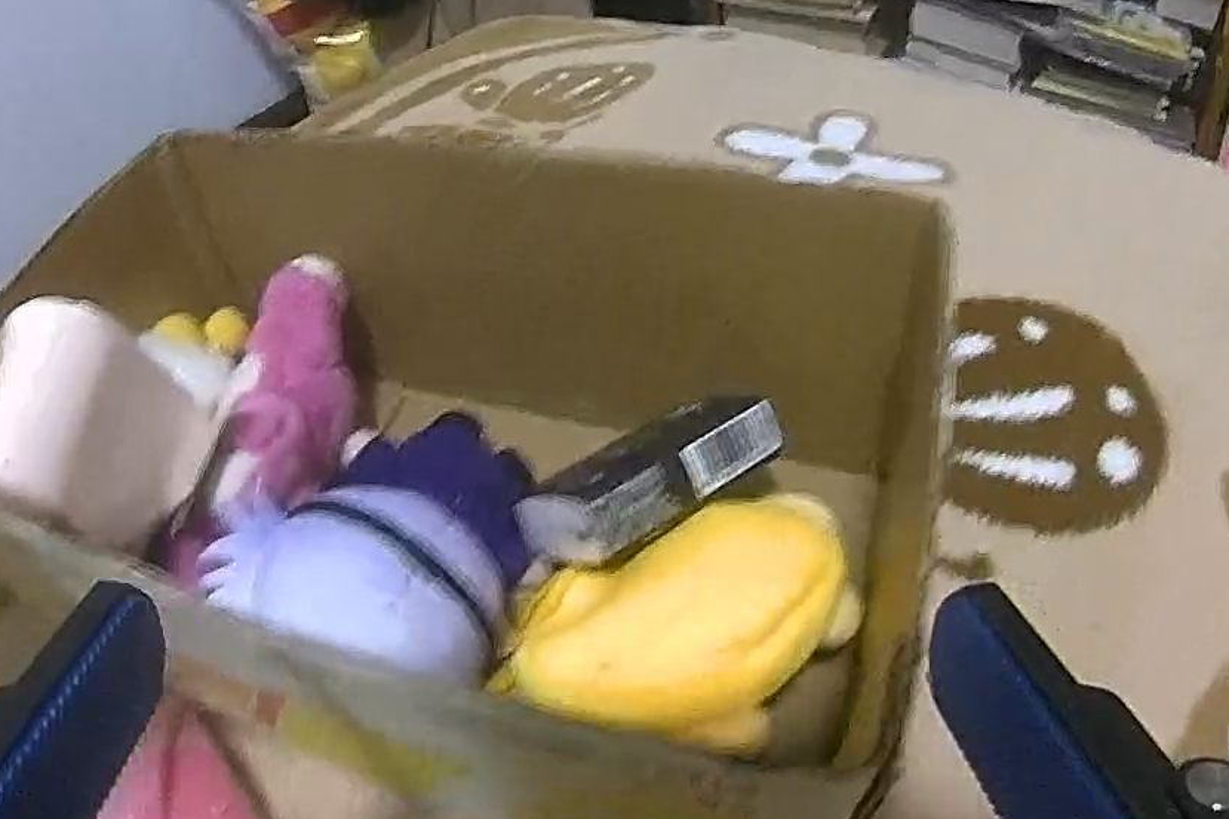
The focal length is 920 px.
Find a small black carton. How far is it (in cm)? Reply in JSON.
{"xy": [670, 462], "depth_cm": 23.7}
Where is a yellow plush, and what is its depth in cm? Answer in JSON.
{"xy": [682, 617], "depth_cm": 19.6}
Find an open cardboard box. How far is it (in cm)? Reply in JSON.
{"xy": [626, 293], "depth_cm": 26.6}
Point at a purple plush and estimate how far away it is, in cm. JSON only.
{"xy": [372, 558], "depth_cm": 22.0}
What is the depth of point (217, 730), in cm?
23.9
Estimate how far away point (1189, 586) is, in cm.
23.3
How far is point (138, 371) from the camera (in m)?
0.218
